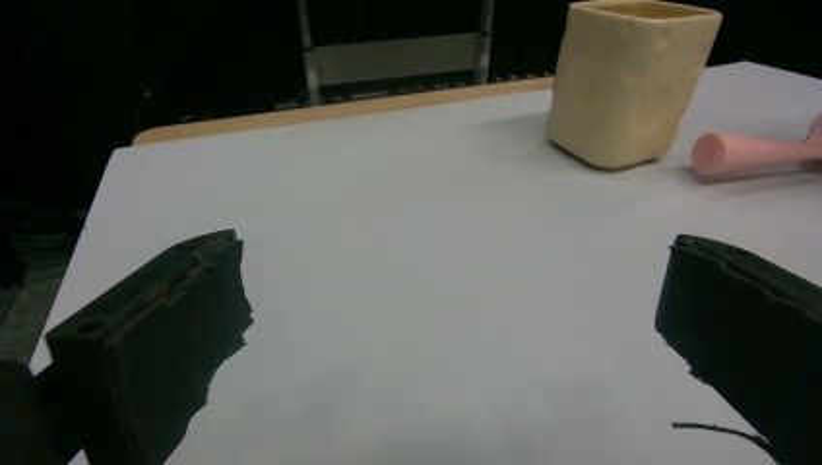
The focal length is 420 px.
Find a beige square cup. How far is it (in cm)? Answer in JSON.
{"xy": [638, 43], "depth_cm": 27.5}
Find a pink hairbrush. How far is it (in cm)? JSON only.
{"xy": [726, 152], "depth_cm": 30.0}
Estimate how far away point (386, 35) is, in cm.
176.8
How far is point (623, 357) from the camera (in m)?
0.193
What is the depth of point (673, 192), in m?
0.310
